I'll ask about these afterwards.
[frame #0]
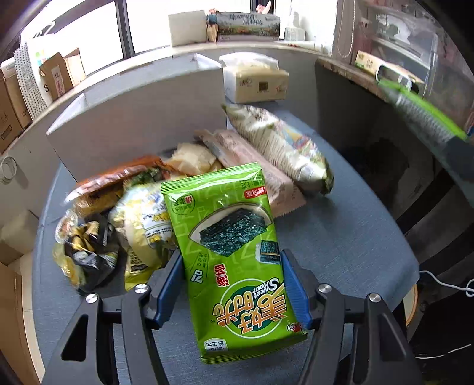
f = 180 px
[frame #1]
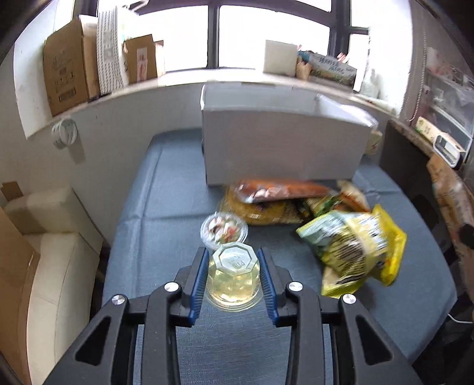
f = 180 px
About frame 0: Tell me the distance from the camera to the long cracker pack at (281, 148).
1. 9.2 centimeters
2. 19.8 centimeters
2
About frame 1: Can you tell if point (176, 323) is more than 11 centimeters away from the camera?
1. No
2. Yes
1
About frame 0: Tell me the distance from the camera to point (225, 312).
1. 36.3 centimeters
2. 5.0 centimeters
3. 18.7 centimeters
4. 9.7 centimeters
4
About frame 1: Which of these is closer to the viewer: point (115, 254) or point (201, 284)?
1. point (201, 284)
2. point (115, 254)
1
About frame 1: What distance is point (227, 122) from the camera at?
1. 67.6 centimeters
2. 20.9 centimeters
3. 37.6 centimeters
2
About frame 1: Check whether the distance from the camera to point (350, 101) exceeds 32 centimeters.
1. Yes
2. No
1
